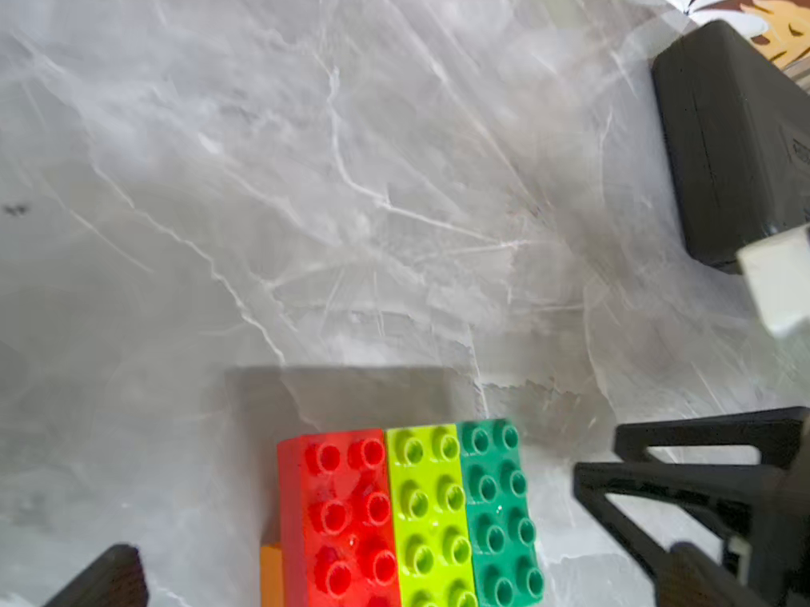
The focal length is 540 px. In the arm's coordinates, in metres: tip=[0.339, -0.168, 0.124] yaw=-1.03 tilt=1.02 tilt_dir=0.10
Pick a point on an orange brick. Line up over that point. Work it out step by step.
Orange brick: pixel (273, 596)
Spot straight below the gripper: (206, 552)
Offset right in the picture: about 0.021 m
Offset up in the picture: about -0.012 m
Picture right, in the arm's axes = (cos(yaw), sin(yaw)) = (cos(-1.03), sin(-1.03)) = (0.515, -0.857)
Picture up, in the arm's axes = (-sin(yaw), cos(yaw)) = (0.857, 0.515)
Move = offset right * picture right + offset up * picture up = 0.021 * (0.515, -0.857) + (-0.012) * (0.857, 0.515) = (0.001, -0.024) m
Target = tip + move = (0.339, -0.168) + (0.001, -0.024) = (0.340, -0.192) m
Distance to move = sqrt(0.001^2 + (-0.024)^2) = 0.024 m
Already lined up (within 0.02 m)? 0.024 >= 0.02, so no
